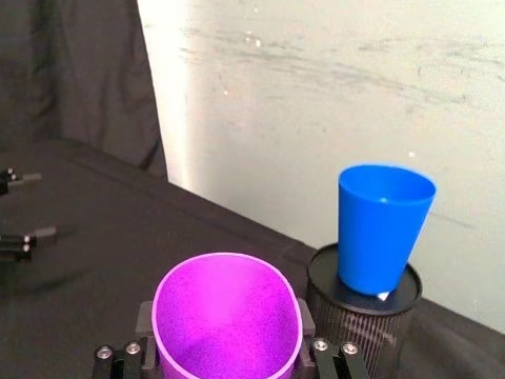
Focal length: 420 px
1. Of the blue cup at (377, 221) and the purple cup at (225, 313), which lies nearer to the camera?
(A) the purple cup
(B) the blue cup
A
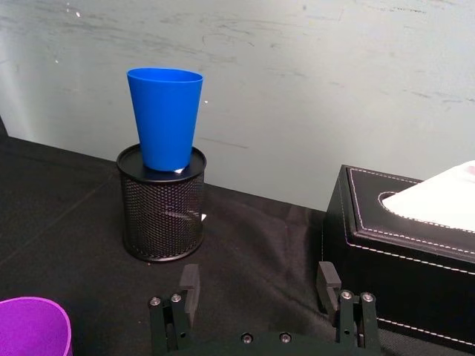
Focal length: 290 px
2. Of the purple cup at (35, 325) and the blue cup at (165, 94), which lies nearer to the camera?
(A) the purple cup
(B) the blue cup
A
